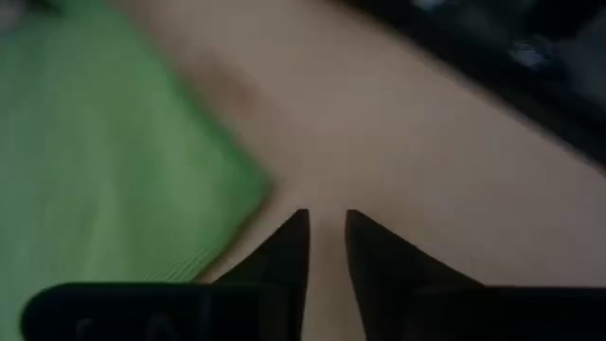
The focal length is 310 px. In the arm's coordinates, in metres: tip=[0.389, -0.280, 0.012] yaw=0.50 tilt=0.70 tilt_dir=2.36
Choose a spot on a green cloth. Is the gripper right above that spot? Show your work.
Green cloth: pixel (133, 188)
Going straight down, the gripper lands at: (339, 231)
Gap right in the picture ≈ -0.099 m
Gap up in the picture ≈ 0.023 m
Picture right, in the arm's axes = (cos(yaw), sin(yaw)) = (cos(0.50), sin(0.50)) = (0.878, 0.479)
Picture up, in the arm's axes = (-sin(yaw), cos(yaw)) = (-0.479, 0.878)
Move = gap right × picture right + gap up × picture up = -0.099 × (0.878, 0.479) + 0.023 × (-0.479, 0.878) = (-0.098, -0.027) m
Target = tip + move = (0.389, -0.280) + (-0.098, -0.027) = (0.291, -0.307) m
Distance to move = √((-0.098)² + (-0.027)²) = 0.102 m
Lined up (within 0.02 m)? 0.102 ≥ 0.02, so no
